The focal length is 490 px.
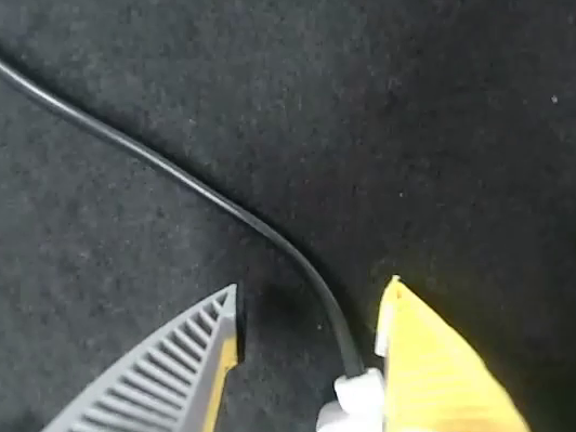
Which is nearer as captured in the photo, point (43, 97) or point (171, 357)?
point (171, 357)

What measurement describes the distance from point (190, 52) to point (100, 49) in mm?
23

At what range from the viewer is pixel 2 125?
0.128m

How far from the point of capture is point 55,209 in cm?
12.9

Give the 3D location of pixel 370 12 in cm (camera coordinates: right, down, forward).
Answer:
(2.0, -5.0, 12.4)

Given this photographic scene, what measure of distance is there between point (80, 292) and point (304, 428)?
0.230 feet

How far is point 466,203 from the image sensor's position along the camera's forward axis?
0.415 ft

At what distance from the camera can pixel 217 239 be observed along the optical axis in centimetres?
12.8

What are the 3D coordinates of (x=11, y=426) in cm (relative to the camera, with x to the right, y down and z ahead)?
(-7.6, 5.8, 13.3)

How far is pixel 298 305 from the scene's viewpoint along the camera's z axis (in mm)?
129

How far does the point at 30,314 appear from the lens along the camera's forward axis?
13.1cm

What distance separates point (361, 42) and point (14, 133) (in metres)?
0.092

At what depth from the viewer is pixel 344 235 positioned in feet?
0.419

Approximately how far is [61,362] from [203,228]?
54 mm

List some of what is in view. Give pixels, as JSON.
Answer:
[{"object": "cord", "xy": [218, 198]}]

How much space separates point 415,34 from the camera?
124mm
